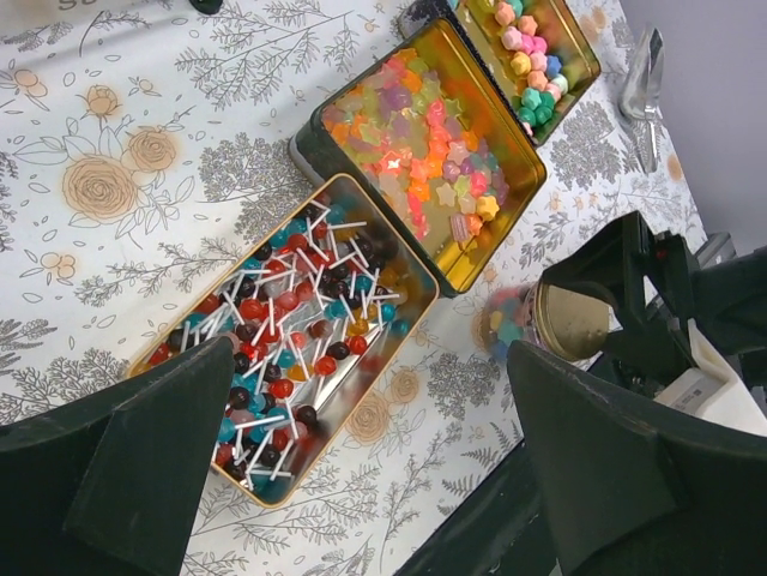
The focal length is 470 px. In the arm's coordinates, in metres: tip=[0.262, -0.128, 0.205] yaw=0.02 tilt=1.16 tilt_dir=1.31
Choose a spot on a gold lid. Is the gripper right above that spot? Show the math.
Gold lid: pixel (571, 318)
Spot straight below the gripper: (216, 368)
Offset right in the image ≈ 0.260 m
Offset up in the image ≈ 0.044 m
Image right, in the arm's axes = (cos(yaw), sin(yaw)) = (cos(0.02), sin(0.02)) = (1.000, 0.020)
Image up, in the arm's axes = (-sin(yaw), cos(yaw)) = (-0.020, 1.000)
Move = offset right × image right + offset up × image up = 0.260 × (1.000, 0.020) + 0.044 × (-0.020, 1.000) = (0.259, 0.049) m
Target = tip + move = (0.262, -0.128) + (0.259, 0.049) = (0.521, -0.079) m
Distance to move = √(0.259² + 0.049²) = 0.264 m
Lined up (within 0.02 m)? 0.264 ≥ 0.02, so no
